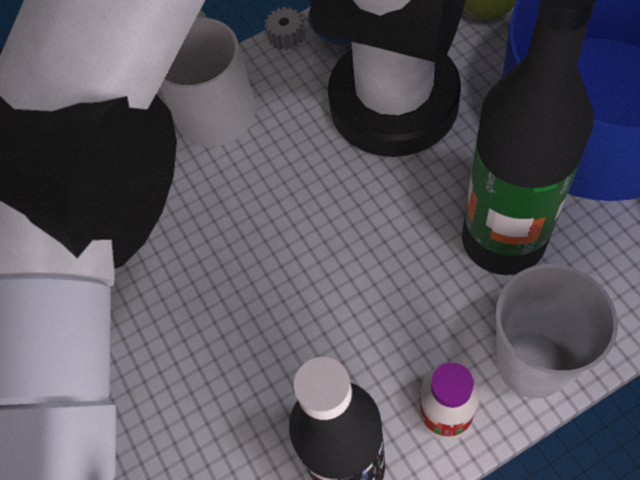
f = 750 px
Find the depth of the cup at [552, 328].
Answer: ~62.1 cm
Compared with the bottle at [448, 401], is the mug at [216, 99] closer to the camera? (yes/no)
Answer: no
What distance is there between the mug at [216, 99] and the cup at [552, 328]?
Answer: ~36.3 cm
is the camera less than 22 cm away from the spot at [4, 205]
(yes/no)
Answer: no
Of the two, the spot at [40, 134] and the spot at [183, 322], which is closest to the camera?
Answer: the spot at [40, 134]
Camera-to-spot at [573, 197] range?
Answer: ~69.7 cm
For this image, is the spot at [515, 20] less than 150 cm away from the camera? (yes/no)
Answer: yes
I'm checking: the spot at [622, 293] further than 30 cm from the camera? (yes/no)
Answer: yes
